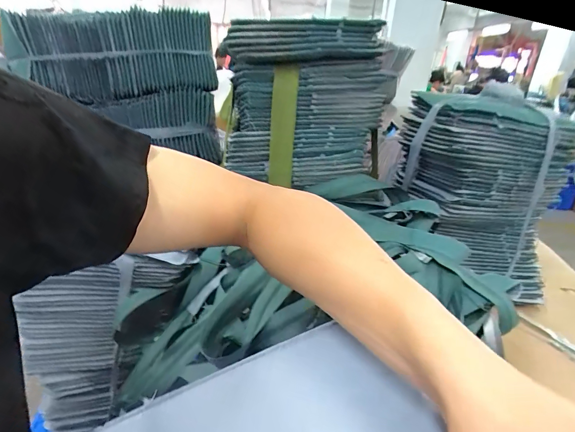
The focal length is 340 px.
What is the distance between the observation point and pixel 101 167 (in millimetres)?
232

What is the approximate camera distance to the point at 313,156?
673 mm

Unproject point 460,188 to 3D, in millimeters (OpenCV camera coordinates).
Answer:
(346, -56, 675)

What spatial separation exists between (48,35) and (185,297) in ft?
2.462

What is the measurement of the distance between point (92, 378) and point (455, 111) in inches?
33.93

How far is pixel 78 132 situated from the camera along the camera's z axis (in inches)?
8.79

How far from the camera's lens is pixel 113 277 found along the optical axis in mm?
588

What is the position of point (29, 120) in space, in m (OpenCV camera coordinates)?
(-0.157, -0.058, 0.206)

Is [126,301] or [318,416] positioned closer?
[318,416]

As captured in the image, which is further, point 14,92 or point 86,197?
point 86,197

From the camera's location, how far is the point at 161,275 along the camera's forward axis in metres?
0.598

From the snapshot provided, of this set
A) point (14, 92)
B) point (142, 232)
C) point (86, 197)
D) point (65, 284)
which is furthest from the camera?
point (65, 284)

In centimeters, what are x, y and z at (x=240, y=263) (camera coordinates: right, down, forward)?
(-8.5, 8.5, 60.5)

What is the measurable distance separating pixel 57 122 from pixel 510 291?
61.1 cm

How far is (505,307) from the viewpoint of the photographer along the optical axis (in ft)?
1.671

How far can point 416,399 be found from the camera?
0.236m

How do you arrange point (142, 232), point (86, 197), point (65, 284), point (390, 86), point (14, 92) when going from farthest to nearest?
point (390, 86) > point (65, 284) > point (142, 232) > point (86, 197) > point (14, 92)

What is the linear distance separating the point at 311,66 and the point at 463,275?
443 mm

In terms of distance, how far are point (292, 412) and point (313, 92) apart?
1.756ft

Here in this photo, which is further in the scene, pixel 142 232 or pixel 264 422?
pixel 142 232

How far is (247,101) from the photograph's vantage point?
625mm

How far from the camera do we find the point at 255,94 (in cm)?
62.9

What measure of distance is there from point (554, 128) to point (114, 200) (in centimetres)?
74.5
